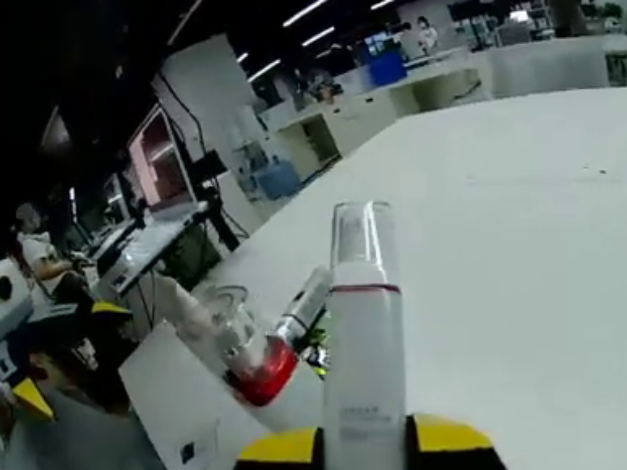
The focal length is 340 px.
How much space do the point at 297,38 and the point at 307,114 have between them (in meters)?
2.67

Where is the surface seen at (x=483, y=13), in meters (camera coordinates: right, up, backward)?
(2.177, 3.192, -3.579)

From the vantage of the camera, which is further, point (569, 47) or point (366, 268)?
point (569, 47)

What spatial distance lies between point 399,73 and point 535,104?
2.26 metres

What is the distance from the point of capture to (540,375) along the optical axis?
0.19 metres

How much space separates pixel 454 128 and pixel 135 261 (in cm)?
81.1

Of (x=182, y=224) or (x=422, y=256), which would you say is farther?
(x=182, y=224)

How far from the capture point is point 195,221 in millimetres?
679

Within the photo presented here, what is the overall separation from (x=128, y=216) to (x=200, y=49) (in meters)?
3.66

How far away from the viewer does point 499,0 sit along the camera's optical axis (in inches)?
125.73

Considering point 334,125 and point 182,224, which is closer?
point 182,224

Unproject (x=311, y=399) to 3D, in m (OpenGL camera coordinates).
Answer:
(-0.003, -0.087, -0.167)

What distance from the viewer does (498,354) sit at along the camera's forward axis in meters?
0.23

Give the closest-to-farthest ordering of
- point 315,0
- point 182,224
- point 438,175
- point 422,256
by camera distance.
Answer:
point 422,256 → point 438,175 → point 182,224 → point 315,0

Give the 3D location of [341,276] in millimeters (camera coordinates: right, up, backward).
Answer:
(10, -15, -127)

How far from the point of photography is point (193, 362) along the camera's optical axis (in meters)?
0.45

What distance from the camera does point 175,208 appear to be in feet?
2.49

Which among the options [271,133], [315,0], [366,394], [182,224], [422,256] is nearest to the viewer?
[366,394]

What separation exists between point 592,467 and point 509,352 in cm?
11.9

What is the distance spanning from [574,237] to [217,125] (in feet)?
14.66

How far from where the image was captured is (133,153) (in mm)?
837

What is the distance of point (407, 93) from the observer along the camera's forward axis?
8.815 feet

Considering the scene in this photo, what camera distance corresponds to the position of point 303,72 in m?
5.25
